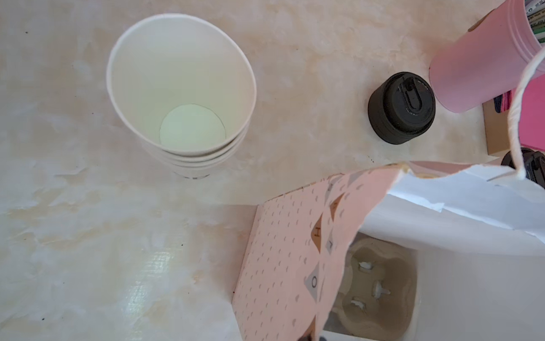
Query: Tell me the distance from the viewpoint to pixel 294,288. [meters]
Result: 0.129 meters
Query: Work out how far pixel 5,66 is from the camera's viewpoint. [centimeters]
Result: 32.2 centimeters
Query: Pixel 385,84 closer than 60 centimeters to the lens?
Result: Yes
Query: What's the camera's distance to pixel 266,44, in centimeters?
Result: 39.5 centimeters
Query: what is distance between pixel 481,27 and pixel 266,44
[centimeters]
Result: 29.9 centimeters
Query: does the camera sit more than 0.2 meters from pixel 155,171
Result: Yes
